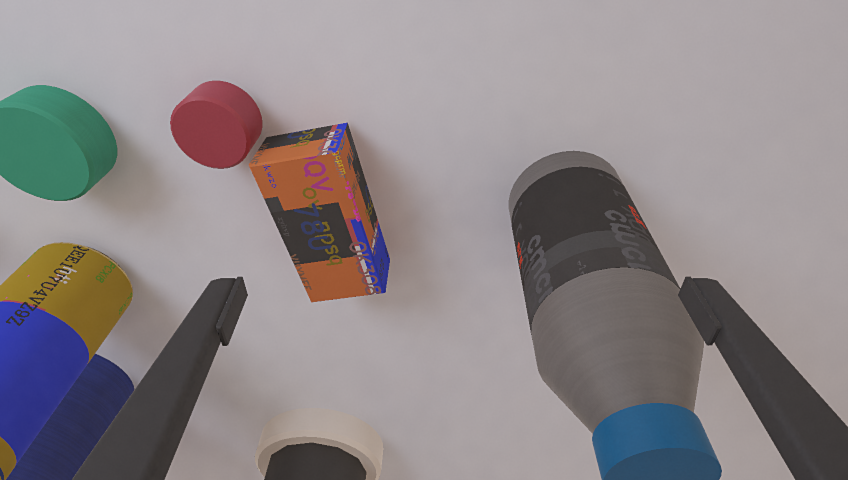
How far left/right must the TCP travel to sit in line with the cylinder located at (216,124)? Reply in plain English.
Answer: Probably 0.093 metres left.
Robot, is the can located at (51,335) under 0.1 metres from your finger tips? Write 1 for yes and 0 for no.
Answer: 0
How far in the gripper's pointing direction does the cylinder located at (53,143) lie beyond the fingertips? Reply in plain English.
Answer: Approx. 0.100 metres.
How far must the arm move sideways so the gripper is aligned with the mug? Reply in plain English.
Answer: Roughly 0.211 metres left for the mug.
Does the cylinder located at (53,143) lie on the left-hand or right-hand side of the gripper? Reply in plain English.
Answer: Hmm, left.
